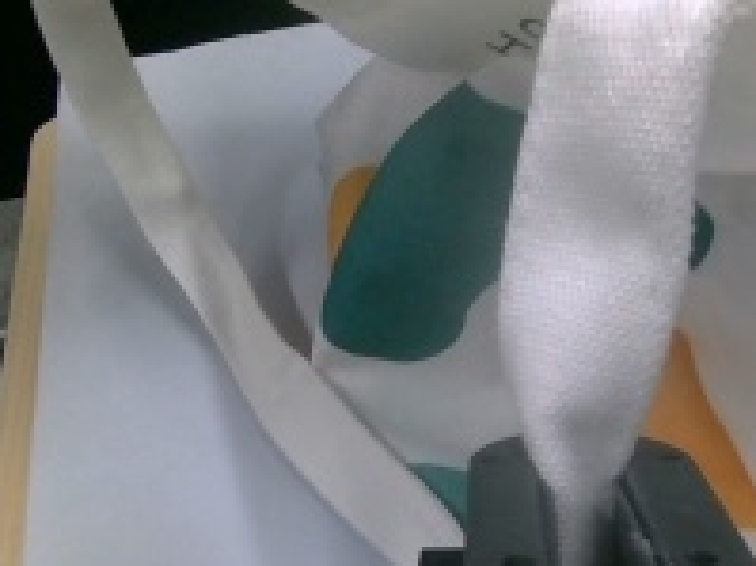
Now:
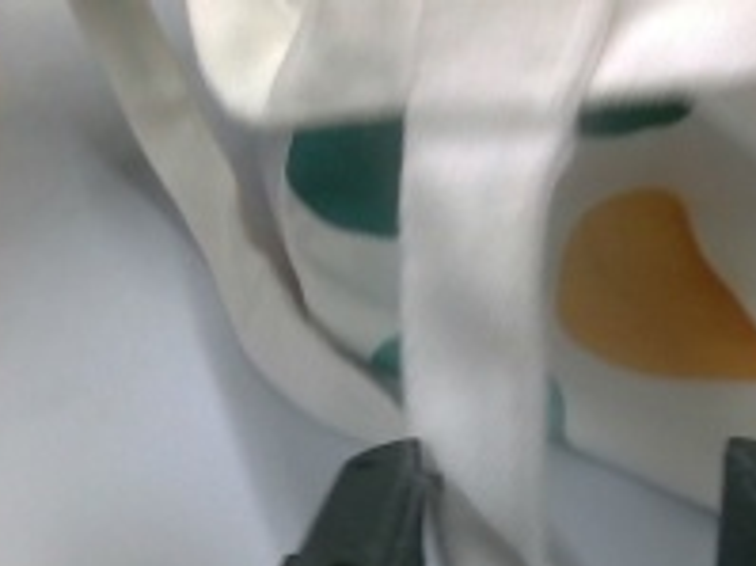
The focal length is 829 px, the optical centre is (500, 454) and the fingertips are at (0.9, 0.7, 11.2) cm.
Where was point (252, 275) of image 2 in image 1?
[277, 358]
